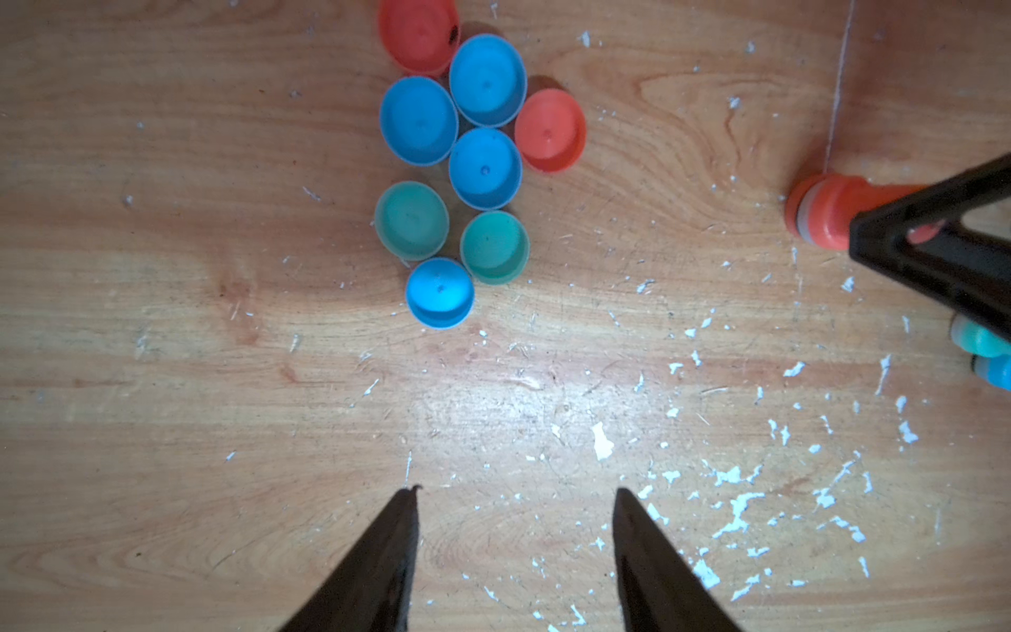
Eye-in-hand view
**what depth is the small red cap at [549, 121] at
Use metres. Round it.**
0.13m

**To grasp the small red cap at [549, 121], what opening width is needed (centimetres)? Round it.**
3cm

